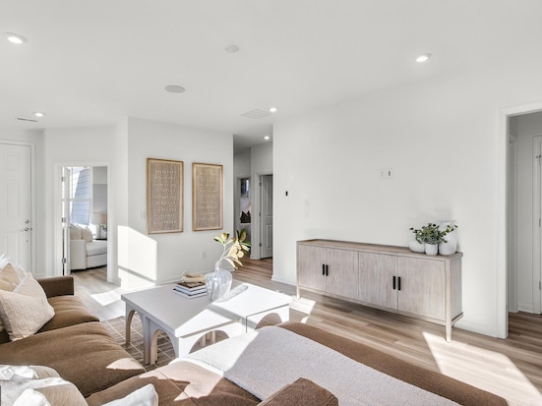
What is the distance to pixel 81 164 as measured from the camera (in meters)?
5.33

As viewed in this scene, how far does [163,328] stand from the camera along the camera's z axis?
7.44 ft

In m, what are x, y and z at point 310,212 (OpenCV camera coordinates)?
(0.56, 0.14, 4.81)

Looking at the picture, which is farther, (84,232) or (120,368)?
(84,232)

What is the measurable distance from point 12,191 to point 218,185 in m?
3.40

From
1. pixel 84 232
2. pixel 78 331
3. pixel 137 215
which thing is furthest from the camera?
pixel 84 232

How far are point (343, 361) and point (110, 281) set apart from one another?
4802 millimetres

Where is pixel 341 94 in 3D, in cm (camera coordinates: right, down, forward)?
(86, -133, 411)

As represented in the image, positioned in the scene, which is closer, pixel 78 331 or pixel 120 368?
pixel 120 368

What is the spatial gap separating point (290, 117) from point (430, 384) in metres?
4.21

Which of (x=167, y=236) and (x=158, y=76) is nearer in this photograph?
(x=158, y=76)

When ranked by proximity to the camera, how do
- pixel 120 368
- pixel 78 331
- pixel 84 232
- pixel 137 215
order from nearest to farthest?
pixel 120 368
pixel 78 331
pixel 137 215
pixel 84 232

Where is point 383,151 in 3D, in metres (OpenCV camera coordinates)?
(1.34, -0.61, 4.04)

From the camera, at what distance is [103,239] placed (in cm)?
741

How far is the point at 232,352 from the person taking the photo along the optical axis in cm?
158

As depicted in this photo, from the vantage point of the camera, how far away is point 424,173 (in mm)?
3693

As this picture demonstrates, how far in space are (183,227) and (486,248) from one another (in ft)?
13.6

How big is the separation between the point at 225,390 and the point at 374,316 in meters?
2.84

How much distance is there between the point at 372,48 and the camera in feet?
9.51

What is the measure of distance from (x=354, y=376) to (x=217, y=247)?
15.4ft

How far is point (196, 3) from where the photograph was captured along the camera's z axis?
2.17 metres

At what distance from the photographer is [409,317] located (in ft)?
11.4

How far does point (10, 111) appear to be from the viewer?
4386mm
